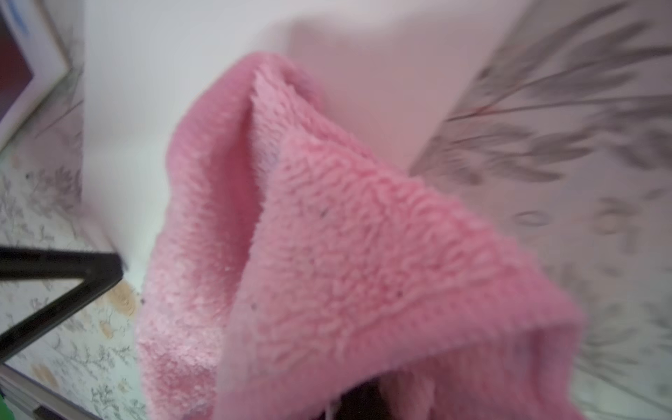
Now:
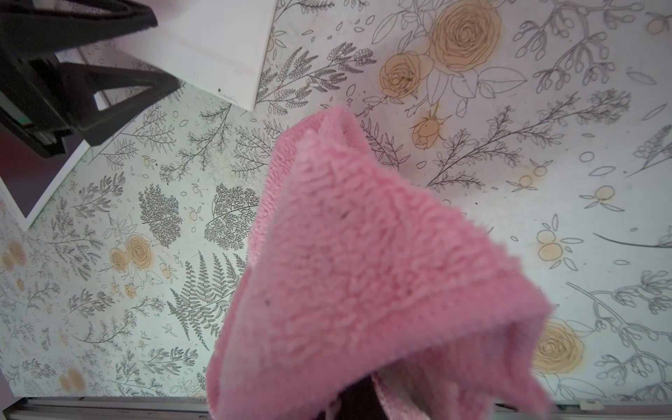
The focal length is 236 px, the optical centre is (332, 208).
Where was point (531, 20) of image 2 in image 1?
out of view
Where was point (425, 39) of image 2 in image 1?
out of view
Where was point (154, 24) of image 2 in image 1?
out of view
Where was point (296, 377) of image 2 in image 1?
moved
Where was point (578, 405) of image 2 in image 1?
out of view
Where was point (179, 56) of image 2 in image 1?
out of view
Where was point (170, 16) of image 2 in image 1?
out of view
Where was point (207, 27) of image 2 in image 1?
out of view
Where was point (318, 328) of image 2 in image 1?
moved
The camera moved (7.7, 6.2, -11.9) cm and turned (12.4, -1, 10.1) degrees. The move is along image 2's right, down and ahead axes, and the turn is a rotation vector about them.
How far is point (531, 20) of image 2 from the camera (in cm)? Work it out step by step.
In image 1: out of view, so can't triangulate
Depth by eye ≈ 14.3 cm
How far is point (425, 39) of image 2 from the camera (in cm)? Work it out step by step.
In image 1: out of view, so can't triangulate
Depth by eye ≈ 15.9 cm
